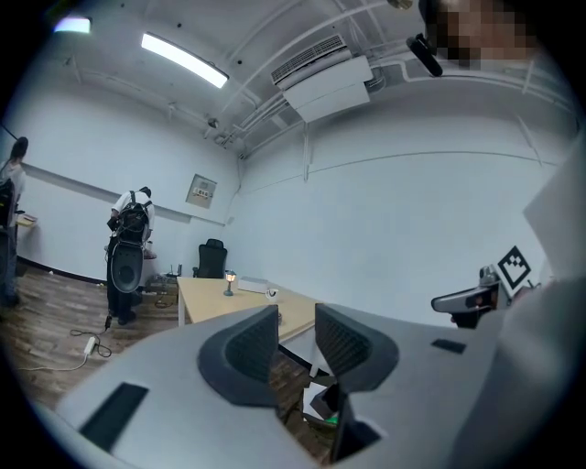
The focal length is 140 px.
Tell me whether point (244, 219) is closer to the camera than point (295, 304). Answer yes or no. No.
Tell me whether point (209, 144) is closer to the camera than point (328, 109). Answer yes or no. No.
Tell me whether point (314, 116) is closer to the camera than point (273, 123). Answer yes or no. Yes.
What's the range from the camera to point (285, 356)? 1.21 metres.
